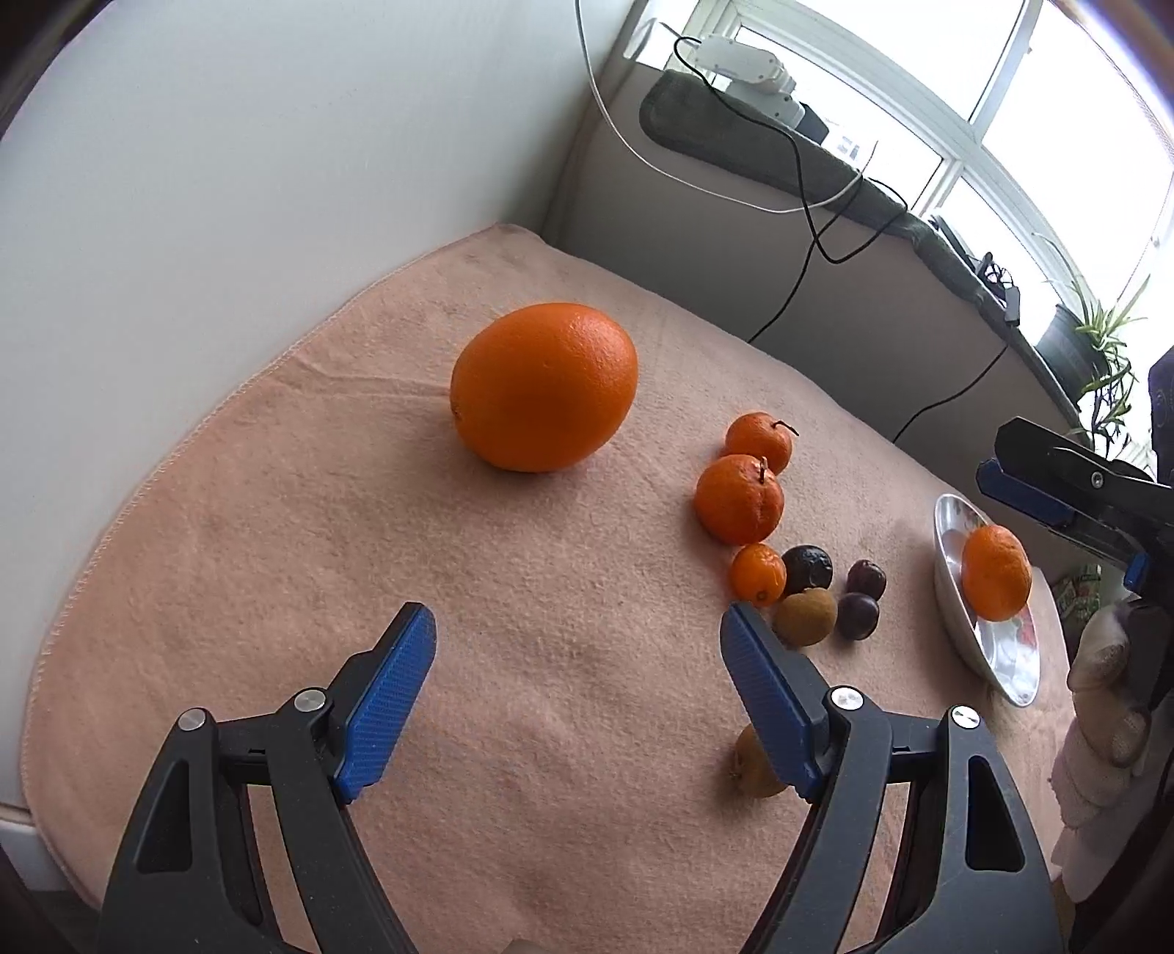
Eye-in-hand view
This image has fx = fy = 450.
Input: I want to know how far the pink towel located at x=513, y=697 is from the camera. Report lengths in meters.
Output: About 0.124 m.
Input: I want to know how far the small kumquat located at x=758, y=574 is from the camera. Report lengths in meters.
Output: About 0.170 m.
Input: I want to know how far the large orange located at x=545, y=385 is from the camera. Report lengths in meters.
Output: About 0.150 m.
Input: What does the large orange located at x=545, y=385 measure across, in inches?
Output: About 2.8 in, judging by the image.
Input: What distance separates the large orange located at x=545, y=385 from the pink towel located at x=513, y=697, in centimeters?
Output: About 10.1 cm apart.
